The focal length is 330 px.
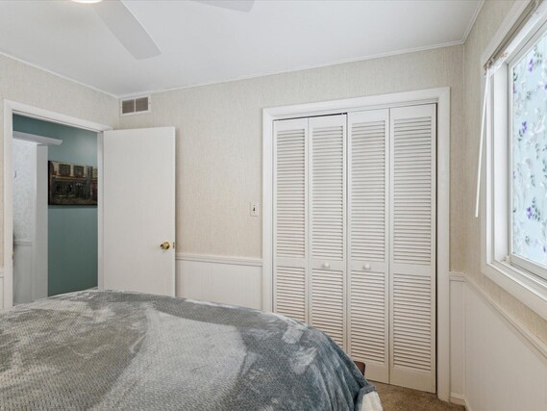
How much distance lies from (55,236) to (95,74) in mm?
2407

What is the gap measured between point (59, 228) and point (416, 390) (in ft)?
14.1

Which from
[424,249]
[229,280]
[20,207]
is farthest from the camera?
[20,207]

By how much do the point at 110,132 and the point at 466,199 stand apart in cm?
307

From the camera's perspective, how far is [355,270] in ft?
8.16

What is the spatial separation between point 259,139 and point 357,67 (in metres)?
0.94

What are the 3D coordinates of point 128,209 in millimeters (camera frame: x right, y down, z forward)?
(-1364, 36, 3087)

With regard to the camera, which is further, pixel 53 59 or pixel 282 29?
pixel 53 59

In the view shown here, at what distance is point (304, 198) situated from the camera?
8.61ft

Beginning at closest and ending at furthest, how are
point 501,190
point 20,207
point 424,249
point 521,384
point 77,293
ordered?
point 521,384, point 501,190, point 77,293, point 424,249, point 20,207

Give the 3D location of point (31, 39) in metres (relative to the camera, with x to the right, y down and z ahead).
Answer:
(-1.59, -1.09, 2.16)

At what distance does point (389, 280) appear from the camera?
2.40m

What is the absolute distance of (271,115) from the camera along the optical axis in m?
2.70

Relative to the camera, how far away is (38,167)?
4.03m

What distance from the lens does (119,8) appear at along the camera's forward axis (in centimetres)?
142

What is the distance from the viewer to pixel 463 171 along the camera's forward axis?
2149mm

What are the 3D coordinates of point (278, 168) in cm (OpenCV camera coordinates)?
(4, -30, 270)

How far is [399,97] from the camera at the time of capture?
2.33m

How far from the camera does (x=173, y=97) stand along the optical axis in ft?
10.0

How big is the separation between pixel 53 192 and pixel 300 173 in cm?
328

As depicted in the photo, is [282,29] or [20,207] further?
[20,207]

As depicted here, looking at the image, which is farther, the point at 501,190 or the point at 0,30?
the point at 0,30

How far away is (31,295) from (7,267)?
6.90 ft
